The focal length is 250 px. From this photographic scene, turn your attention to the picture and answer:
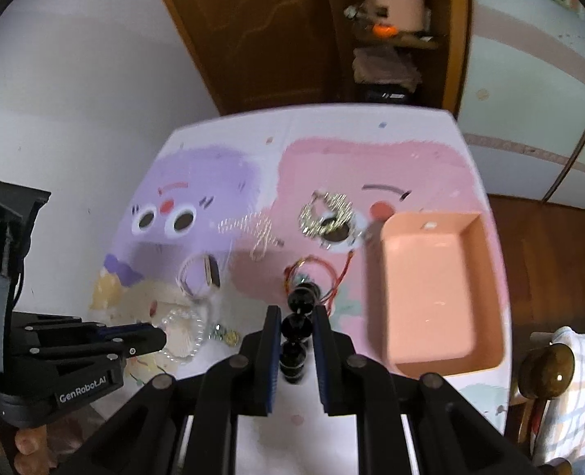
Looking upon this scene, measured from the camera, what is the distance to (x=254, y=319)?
284mm

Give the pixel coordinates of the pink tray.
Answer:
(486, 293)

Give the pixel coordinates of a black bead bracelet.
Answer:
[297, 325]

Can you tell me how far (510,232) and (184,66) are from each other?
6.508ft

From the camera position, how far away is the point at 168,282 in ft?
1.110

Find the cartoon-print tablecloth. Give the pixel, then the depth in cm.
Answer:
(335, 162), 38.5 cm

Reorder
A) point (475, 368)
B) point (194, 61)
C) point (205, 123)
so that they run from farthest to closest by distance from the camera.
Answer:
point (194, 61)
point (205, 123)
point (475, 368)

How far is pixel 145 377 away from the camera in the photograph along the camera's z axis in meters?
0.267

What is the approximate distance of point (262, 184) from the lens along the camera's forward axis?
39.3cm

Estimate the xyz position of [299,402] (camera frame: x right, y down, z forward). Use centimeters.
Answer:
(0.7, 17.4, 22.4)

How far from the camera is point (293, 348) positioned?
0.395ft

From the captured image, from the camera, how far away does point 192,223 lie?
1.265 feet

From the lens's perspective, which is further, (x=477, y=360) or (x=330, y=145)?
(x=330, y=145)

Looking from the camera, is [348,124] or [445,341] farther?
[348,124]

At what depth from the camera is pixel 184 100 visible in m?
1.214

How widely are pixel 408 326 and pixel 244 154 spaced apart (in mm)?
391

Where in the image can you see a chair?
(552,371)

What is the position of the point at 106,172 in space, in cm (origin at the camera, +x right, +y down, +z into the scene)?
(-77.4, -27.9, 80.7)

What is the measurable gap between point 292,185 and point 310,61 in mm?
1243

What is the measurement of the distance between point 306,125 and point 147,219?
35.3cm

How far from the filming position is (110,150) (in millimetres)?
806

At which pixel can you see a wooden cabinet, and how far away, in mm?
(275, 39), 1081 mm
